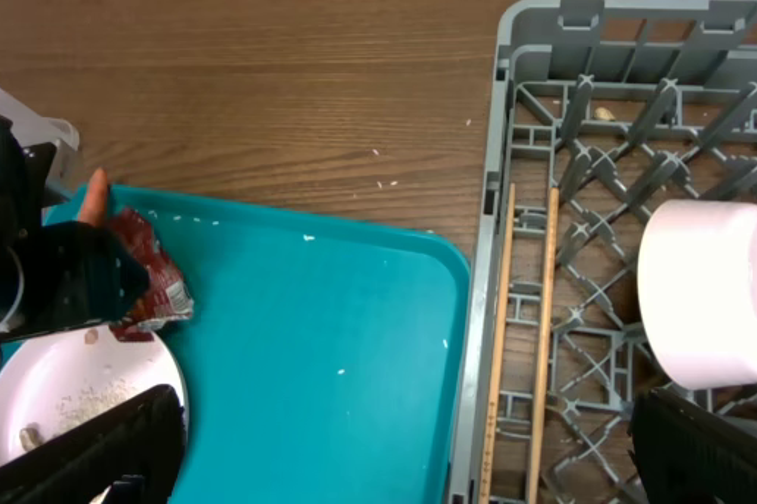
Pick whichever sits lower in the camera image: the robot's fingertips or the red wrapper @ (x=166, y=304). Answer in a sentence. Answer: The robot's fingertips are lower in the camera image.
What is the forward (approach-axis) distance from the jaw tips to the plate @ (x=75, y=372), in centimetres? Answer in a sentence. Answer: The plate @ (x=75, y=372) lies ahead of the gripper tips, along the gripper axis, by 25.3 centimetres.
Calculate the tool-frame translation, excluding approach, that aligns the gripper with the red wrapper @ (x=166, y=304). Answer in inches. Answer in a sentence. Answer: Aligning the claw with the red wrapper @ (x=166, y=304) in the gripper frame takes 7.8 inches to the left and 5.4 inches down.
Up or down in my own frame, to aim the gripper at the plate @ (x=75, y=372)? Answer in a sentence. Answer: To aim directly at the plate @ (x=75, y=372), the end effector must shift, in its own frame, down.
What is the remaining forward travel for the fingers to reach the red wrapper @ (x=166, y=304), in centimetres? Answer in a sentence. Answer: Counting only the direction the gripper points, the red wrapper @ (x=166, y=304) is ahead of the jaw tips by 25.5 centimetres.
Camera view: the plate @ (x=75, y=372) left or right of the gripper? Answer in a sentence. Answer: Compared with the jaws, the plate @ (x=75, y=372) is off to the left.
